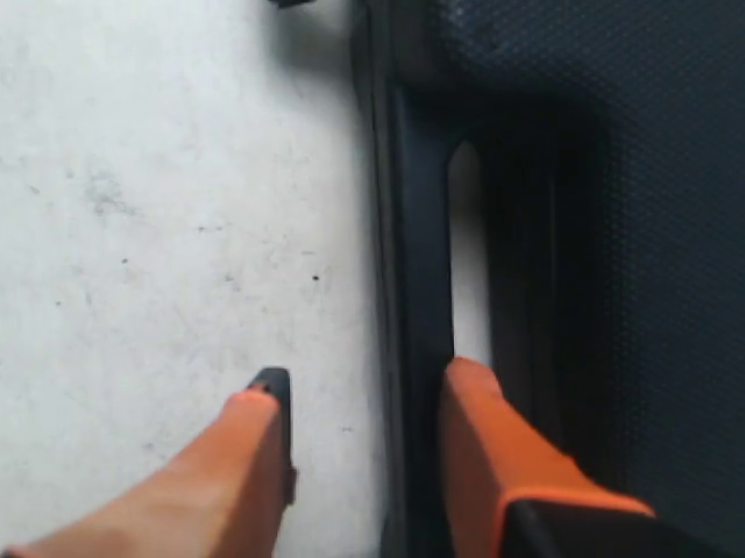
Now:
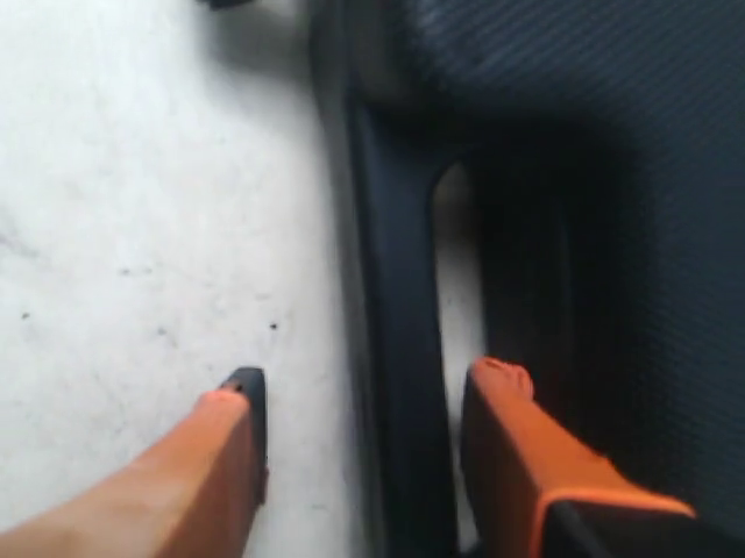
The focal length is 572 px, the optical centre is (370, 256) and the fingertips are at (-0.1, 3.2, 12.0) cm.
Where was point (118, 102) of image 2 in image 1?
[199, 89]
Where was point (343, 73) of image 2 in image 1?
[386, 58]
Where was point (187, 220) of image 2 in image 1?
[250, 187]
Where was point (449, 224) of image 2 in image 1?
[463, 197]
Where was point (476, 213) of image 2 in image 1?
[487, 186]
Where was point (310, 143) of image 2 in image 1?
[349, 127]
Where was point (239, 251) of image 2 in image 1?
[290, 214]
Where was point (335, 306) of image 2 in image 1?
[365, 264]
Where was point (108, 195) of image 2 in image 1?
[190, 166]
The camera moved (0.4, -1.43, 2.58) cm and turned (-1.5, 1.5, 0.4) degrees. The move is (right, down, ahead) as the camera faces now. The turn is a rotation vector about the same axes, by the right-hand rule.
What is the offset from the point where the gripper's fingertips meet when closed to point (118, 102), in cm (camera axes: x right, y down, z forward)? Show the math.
In image 1: (199, 89)
Lens distortion: small
Without the rotation = (199, 89) rotated by (1.5, -1.5, -0.4) degrees = (180, 72)
Disparity in x = 180 - 118 = 62 px
Pixels from centre = 180 - 370 = -190 px
Depth = (focal length × move right - pixels from centre × move ahead) / disparity = (572 × 0.4 - (-190) × 2.58) / 62 = (228.8 - (-490.2)) / 62 = 719 / 62 = 11.6 cm
Right of the camera = (x - centre x) × depth / focal length = (118 - 370) × 11.6 / 572 = -5.1 cm
Down from the camera = (y - centre y) × depth / focal length = (102 - 256) × 11.6 / 572 = -3.1 cm
Offset = (right, down, depth) - fingertips = (-5.1, -3.1, 11.6) - (-0.1, 3.2, 12.0) = (-5.0, -6.3, -0.4) cm
Between the fingers? no
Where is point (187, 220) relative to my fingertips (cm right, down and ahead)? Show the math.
In image 1: (250, 187)
Lens distortion: small
Without the rotation = (250, 187) rotated by (1.5, -1.5, -0.4) degrees = (233, 172)
Disparity in y = 172 - 220 = -48 px
Pixels from centre = 172 - 256 = -84 px
Depth = (focal length × move down - pixels from centre × move ahead) / disparity = (572 × (-1.43) - (-84) × 2.58) / (-48) = (-817.96 - (-216.72)) / (-48) = -601.24 / (-48) = 12.5 cm
Right of the camera = (x - centre x) × depth / focal length = (187 - 370) × 12.5 / 572 = -4.0 cm
Down from the camera = (y - centre y) × depth / focal length = (220 - 256) × 12.5 / 572 = -0.8 cm
Offset = (right, down, depth) - fingertips = (-4.0, -0.8, 12.5) - (-0.1, 3.2, 12.0) = (-3.9, -4.0, 0.5) cm
Between the fingers? no
